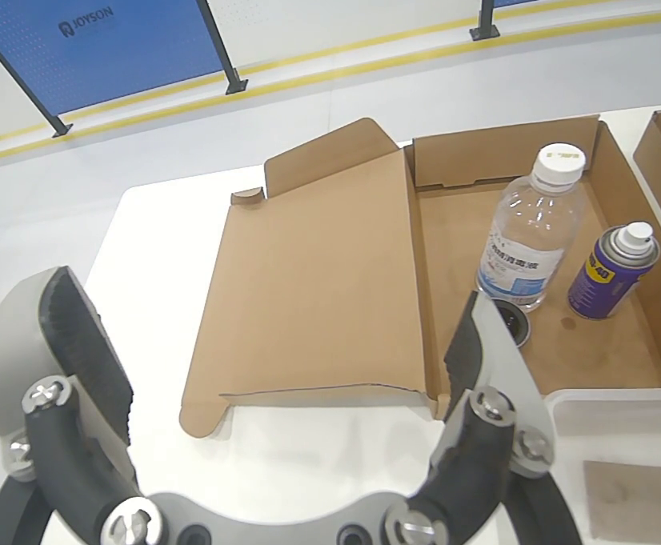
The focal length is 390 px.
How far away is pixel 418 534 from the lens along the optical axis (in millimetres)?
60

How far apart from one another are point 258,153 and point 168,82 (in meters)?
1.10

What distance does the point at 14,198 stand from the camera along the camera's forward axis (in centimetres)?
221.0

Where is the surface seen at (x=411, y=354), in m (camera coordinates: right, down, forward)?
(0.070, 0.071, 0.349)

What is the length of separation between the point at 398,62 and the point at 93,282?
7.049 ft

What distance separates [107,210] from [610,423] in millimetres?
2197

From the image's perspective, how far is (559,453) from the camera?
0.34 m

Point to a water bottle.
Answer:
(528, 228)

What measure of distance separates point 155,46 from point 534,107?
2.16 metres

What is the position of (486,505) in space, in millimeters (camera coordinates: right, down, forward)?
(29, 43, 73)

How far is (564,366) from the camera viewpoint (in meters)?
0.38

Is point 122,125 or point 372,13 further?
point 122,125

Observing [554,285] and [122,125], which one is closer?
[554,285]

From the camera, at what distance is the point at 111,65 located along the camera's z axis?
232.3cm

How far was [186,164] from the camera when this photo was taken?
2.03 meters

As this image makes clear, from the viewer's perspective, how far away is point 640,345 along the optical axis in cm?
38.3

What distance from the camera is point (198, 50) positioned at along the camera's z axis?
227.4 centimetres

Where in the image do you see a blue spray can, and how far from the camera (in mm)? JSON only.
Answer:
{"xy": [610, 271], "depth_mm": 341}
